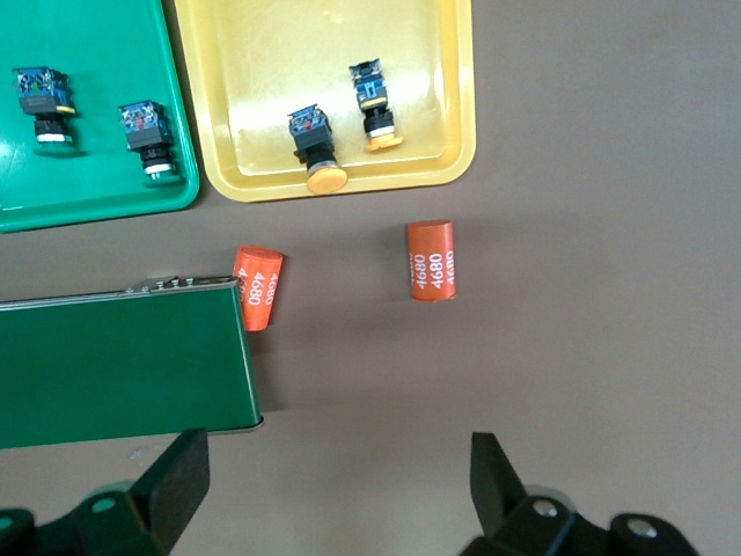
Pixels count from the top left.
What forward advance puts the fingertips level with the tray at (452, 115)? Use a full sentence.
The along-axis distance from the fingertips to the tray at (452, 115) works out to 300 mm.
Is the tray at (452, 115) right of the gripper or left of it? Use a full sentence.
To grasp the tray at (452, 115), the jaws have to slide right.
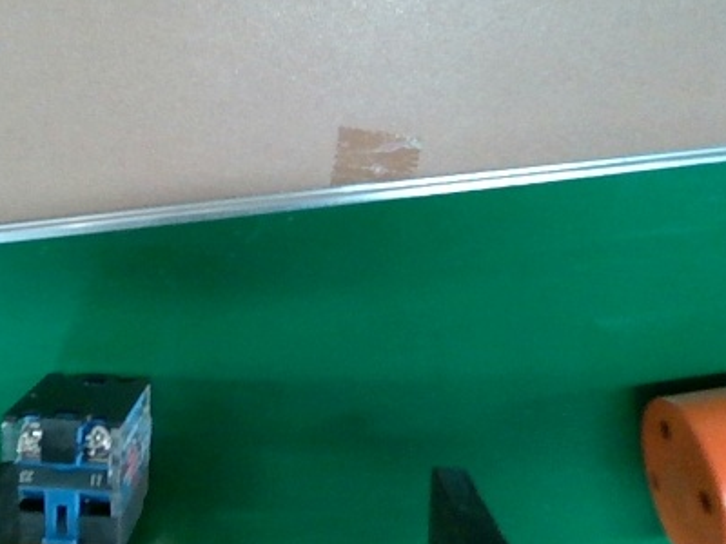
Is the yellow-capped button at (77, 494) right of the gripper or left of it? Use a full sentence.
To grasp the yellow-capped button at (77, 494), the jaws have to slide left.
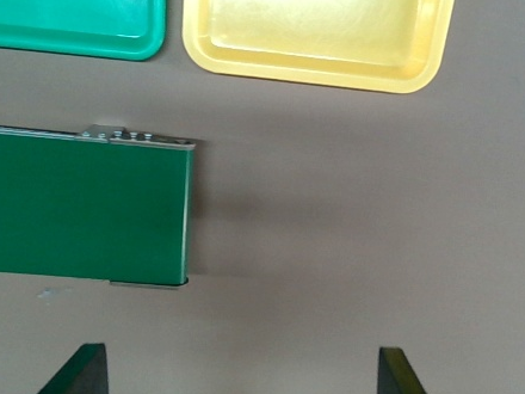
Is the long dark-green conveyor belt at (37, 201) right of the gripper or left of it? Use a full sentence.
To grasp the long dark-green conveyor belt at (37, 201), the jaws have to slide left.
